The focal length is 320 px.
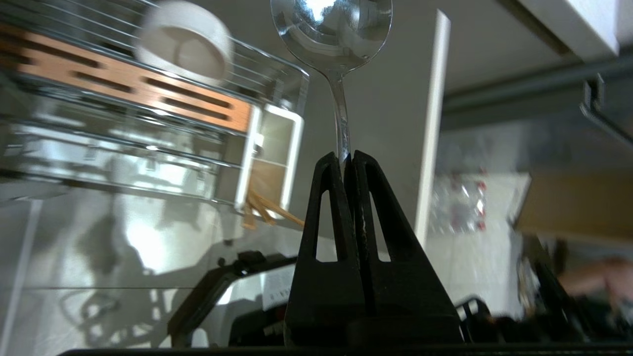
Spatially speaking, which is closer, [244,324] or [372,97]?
[372,97]

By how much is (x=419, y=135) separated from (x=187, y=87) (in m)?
0.31

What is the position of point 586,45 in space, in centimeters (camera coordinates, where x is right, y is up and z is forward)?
(41.1, 20.6, 48.1)

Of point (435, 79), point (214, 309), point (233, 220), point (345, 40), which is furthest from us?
point (233, 220)

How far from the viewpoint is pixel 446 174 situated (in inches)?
52.17

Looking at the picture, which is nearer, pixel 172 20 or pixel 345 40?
pixel 345 40

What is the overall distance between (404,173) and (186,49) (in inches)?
13.25

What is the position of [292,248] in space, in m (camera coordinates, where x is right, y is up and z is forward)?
(-0.075, -0.224, 1.080)

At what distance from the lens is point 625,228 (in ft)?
4.60

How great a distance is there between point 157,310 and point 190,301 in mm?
89

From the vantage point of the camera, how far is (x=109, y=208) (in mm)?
832

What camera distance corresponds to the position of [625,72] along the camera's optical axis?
20.09 inches

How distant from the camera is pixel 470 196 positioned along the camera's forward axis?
55.51 inches

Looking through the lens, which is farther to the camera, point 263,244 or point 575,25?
point 263,244

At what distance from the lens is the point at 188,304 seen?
931 mm

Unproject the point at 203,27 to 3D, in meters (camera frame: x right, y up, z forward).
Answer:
(-0.143, 0.197, 0.411)

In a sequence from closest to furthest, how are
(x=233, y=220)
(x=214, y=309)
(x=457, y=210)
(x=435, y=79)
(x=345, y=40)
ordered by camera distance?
(x=345, y=40)
(x=435, y=79)
(x=214, y=309)
(x=233, y=220)
(x=457, y=210)

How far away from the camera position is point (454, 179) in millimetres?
1386

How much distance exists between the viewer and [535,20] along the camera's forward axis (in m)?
0.47

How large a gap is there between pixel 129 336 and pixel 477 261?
155.1 centimetres

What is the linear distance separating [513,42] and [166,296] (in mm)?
1002

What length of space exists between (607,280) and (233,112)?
1.95 meters

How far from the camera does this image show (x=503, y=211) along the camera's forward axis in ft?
5.78
